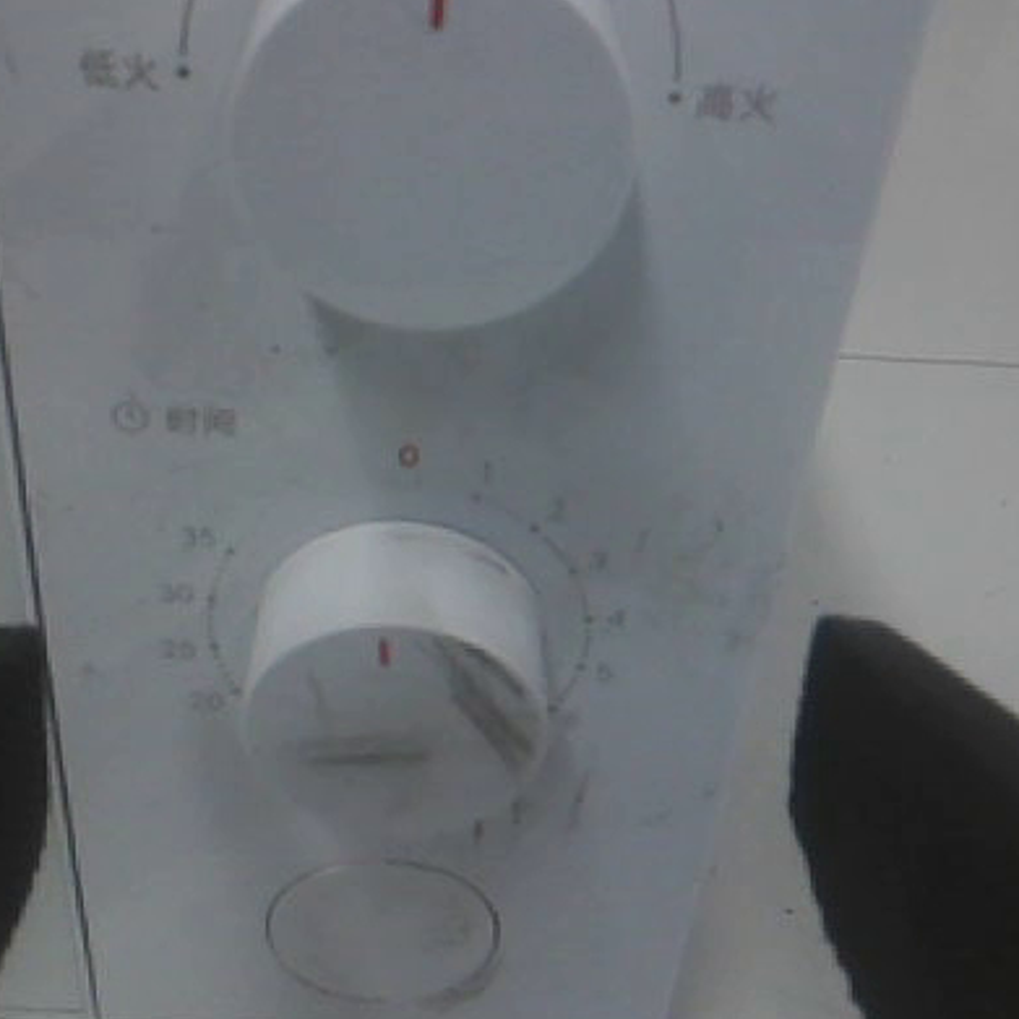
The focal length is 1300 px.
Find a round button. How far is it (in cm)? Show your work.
Location: (360, 929)
Edge pixels: (267, 931), (499, 931)
Span in the image = 499 - 267 = 232 px
True span ~ 3.6 cm
Depth = focal length * true span / span in the image = 1300 * 3.6 / 232 = 20.2 cm
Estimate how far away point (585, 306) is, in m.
0.14
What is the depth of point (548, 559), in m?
0.16
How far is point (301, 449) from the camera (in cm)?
15.2
